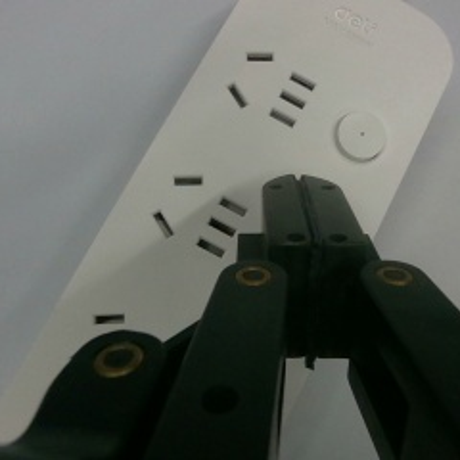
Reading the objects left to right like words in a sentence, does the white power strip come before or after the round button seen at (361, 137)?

before

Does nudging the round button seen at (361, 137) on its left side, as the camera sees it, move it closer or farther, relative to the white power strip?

farther

